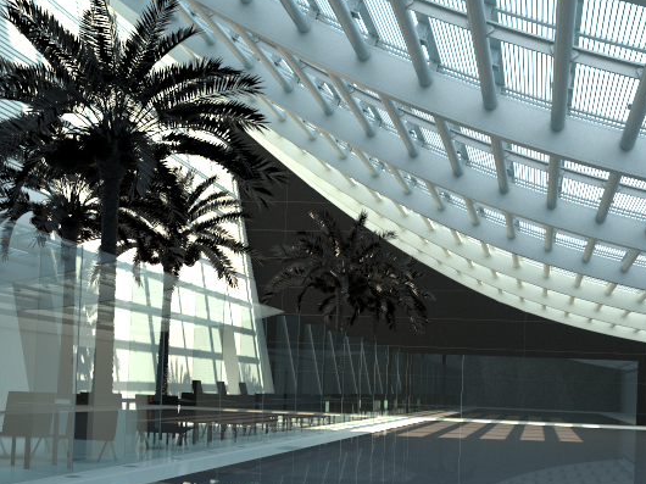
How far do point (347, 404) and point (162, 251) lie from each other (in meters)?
6.69

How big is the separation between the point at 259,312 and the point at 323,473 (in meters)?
6.60

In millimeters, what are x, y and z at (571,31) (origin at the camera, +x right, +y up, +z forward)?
(2444, 2055, 10633)

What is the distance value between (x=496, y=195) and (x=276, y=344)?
5.31 m

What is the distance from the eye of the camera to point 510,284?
3834cm

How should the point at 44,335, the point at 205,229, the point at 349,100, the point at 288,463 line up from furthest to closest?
the point at 205,229 → the point at 349,100 → the point at 288,463 → the point at 44,335

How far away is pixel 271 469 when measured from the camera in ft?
46.7

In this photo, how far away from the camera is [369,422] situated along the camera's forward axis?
33.6 metres

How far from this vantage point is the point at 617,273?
84.8 feet

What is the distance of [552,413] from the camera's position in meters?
42.5

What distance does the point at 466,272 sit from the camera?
38725 millimetres

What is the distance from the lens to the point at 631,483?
14184 mm

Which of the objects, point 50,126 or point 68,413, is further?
point 50,126

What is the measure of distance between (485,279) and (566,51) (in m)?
27.8

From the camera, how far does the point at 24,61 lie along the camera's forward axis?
28266mm

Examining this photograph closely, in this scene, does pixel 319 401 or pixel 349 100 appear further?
pixel 319 401

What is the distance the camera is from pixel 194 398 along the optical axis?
16482 mm

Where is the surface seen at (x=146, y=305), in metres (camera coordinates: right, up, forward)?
(-2.38, -0.88, 14.52)

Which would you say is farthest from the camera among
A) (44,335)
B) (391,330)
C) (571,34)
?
(391,330)

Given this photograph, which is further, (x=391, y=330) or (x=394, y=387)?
(x=391, y=330)

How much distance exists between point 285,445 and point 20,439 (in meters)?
9.32

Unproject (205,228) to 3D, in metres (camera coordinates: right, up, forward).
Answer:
(-3.15, 0.32, 28.98)

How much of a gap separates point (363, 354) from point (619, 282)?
9108 millimetres
